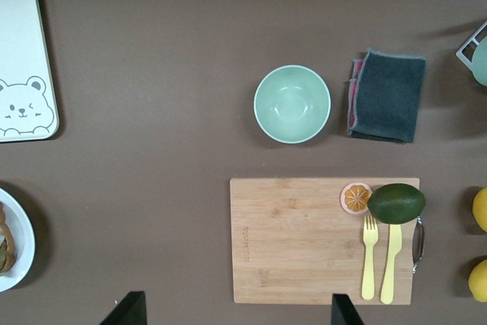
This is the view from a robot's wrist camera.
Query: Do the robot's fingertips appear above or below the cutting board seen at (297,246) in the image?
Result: below
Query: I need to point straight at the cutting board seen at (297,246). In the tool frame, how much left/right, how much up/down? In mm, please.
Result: right 78 mm; down 96 mm
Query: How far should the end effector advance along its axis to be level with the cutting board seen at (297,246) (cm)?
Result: 40.0 cm
